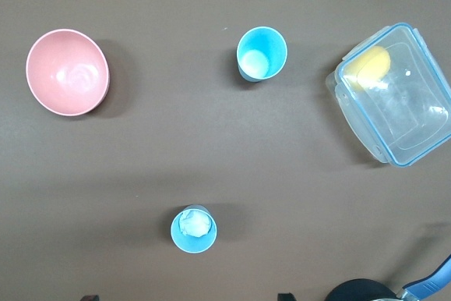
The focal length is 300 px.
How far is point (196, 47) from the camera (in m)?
0.523
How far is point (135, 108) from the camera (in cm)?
54.2
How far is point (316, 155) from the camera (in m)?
0.555
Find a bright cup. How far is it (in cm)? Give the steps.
Location: (262, 48)
Edges: (262, 26), (262, 79)
Apparent size = 79 - 26 = 53 px
Actual size ≈ 8.4 cm
Depth = focal length * actual size / apparent size = 300 * 8.4 / 53 = 47.5 cm
